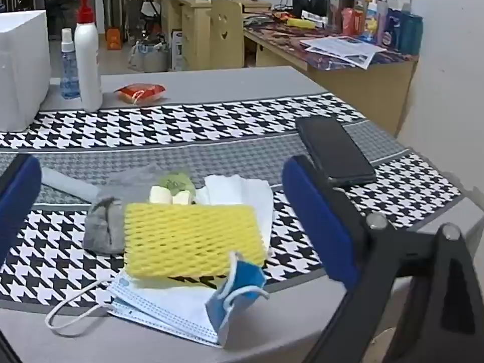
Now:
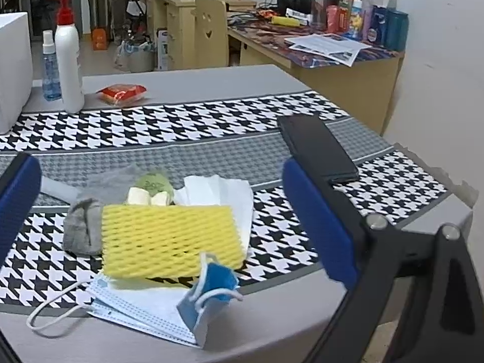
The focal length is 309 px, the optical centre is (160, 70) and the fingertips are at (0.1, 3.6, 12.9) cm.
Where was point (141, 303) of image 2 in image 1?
[163, 302]
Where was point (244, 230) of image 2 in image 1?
[264, 230]
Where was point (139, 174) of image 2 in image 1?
[160, 173]
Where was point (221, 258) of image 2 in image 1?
[245, 257]
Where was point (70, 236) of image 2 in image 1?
[91, 235]
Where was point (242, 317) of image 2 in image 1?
[263, 317]
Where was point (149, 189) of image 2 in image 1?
[170, 188]
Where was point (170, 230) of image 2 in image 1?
[193, 229]
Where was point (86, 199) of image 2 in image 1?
[108, 198]
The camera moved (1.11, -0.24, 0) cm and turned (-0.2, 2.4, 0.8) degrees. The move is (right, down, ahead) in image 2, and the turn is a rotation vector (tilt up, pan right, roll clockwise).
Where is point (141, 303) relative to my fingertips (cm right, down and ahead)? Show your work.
In image 1: (163, 302)
Lens distortion: too large to triangulate
Depth by eye ≈ 18.4 cm
Right of the camera ≈ -1.4 cm
Down from the camera ≈ 17.6 cm
Offset = (right, down, depth) − fingertips = (-1.4, 17.6, 18.4) − (0.1, 3.6, 12.9) = (-1.5, 14.0, 5.5) cm
Between the fingers? no
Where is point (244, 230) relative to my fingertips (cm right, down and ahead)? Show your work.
In image 1: (264, 230)
Lens distortion: too large to triangulate
Depth by eye ≈ 25.8 cm
Right of the camera ≈ 7.9 cm
Down from the camera ≈ 15.2 cm
Offset = (right, down, depth) − fingertips = (7.9, 15.2, 25.8) − (0.1, 3.6, 12.9) = (7.8, 11.6, 12.9) cm
Between the fingers? no
